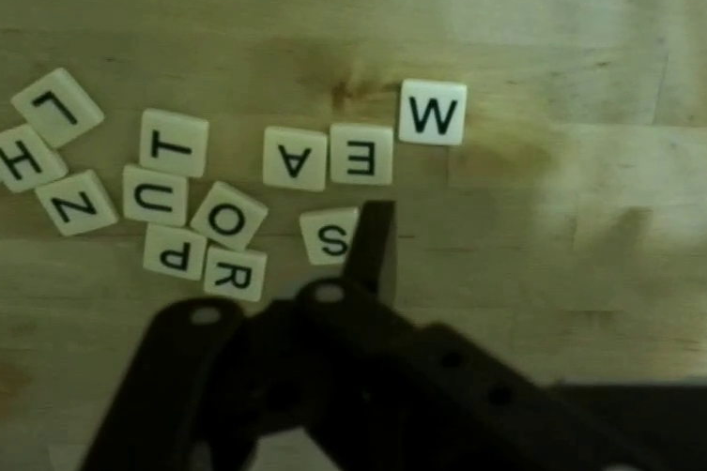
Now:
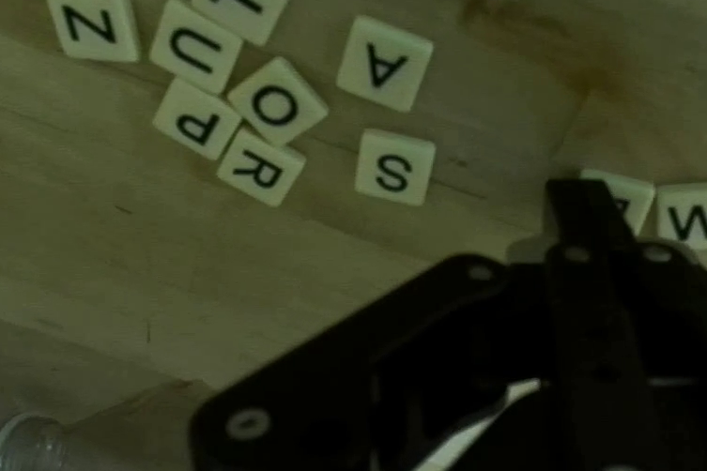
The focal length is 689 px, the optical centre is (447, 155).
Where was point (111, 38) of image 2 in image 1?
[92, 211]
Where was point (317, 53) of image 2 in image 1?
[243, 168]
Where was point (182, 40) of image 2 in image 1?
[143, 194]
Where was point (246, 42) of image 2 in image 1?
[189, 179]
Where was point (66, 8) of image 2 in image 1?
[54, 200]
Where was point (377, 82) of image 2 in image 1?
[294, 173]
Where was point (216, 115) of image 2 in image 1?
[187, 243]
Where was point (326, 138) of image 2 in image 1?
[273, 231]
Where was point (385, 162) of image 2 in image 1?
[324, 234]
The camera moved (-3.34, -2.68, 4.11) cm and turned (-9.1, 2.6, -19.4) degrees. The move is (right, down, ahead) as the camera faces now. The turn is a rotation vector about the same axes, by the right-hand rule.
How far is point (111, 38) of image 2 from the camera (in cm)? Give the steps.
Match in image 1: (92, 211)
Lens distortion: small
Corrected for the turn = (92, 211) rotated by (9.1, -2.6, 19.4) degrees = (67, -28)
Disparity in y = -28 - 38 = -66 px
Pixels from centre = -28 - 155 = -183 px
Depth = (focal length * move down - pixels from centre * move ahead) / disparity = (689 * (-2.68) - (-183) * 4.11) / (-66) = (-1846.52 - (-752.13)) / (-66) = -1094.39 / (-66) = 16.6 cm
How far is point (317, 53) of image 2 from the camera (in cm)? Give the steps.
Match in image 1: (243, 168)
Lens distortion: small
Corrected for the turn = (243, 168) rotated by (9.1, -2.6, 19.4) degrees = (231, -17)
Disparity in x = 231 - 317 = -86 px
Pixels from centre = 231 - 447 = -216 px
Depth = (focal length * move right - pixels from centre * move ahead) / disparity = (689 * (-3.34) - (-216) * 4.11) / (-86) = (-2301.26 - (-887.76)) / (-86) = -1413.5 / (-86) = 16.4 cm
